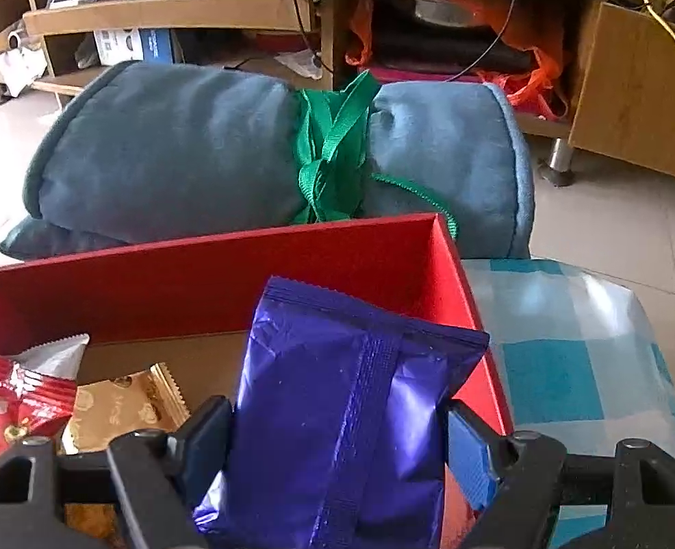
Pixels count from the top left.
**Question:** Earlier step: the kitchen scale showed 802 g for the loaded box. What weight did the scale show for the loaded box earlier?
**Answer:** 802 g

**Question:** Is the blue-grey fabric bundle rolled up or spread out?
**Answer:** Rolled up and tied

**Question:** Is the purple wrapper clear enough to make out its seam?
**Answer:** Yes, the wrapper is fairly sharp and its seam is easy to see.

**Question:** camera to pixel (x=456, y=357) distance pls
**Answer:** 13.8 centimetres

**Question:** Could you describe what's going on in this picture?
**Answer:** A gripper is holding a shiny purple packet over a red box that has a few other small wrapped packets in it. Behind the box lies a blue-grey padded fabric roll tied with green ribbon, with a teal and white checked cloth to the right. Wooden furniture with assorted items on its shelves stands in the background.

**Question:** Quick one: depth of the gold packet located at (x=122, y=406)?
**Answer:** 23.1 centimetres

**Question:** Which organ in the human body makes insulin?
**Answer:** The pancreas

